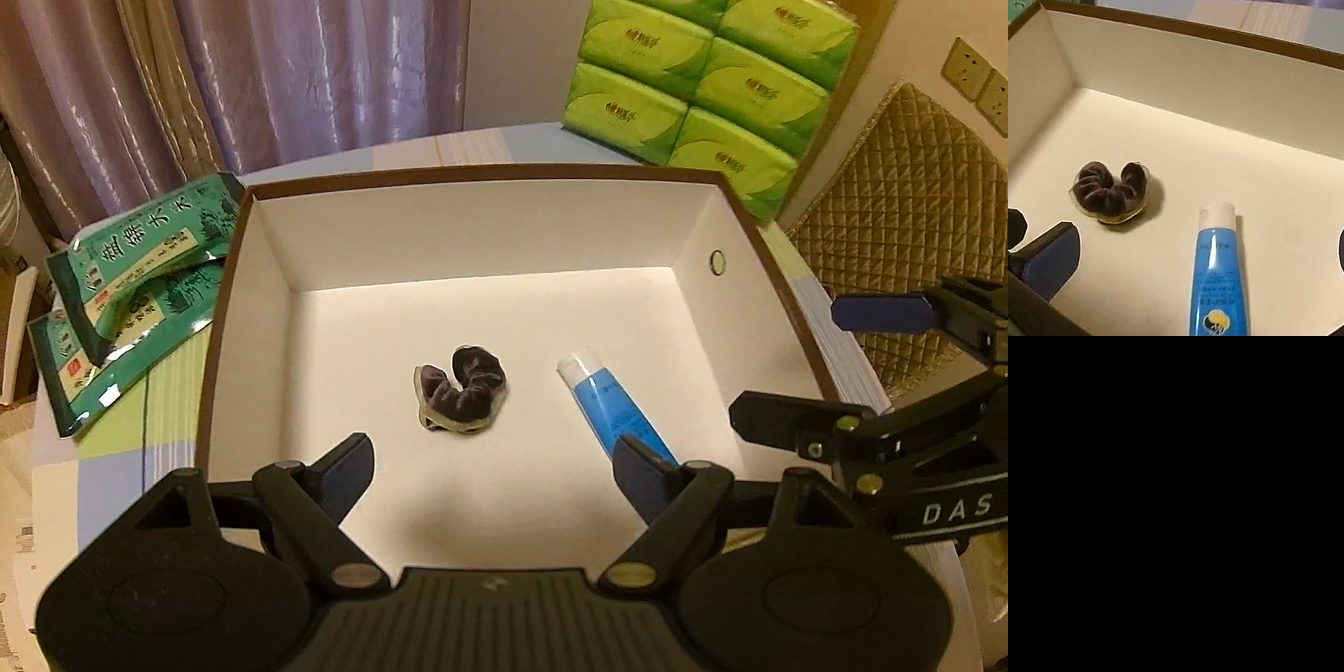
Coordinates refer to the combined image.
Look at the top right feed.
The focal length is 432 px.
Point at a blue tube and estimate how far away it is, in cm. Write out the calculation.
Position in the image: (1219, 283)
Endpoints: (1192, 275), (1243, 275)
Size in pixels = 1243 - 1192 = 51 px
Physical size ~ 3.6 cm
Distance from the camera = focal length * physical size / size in pixels = 432 * 3.6 / 51 = 30.5 cm
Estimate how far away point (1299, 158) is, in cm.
36.8
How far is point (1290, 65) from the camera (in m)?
0.303
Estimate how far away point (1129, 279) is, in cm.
31.2
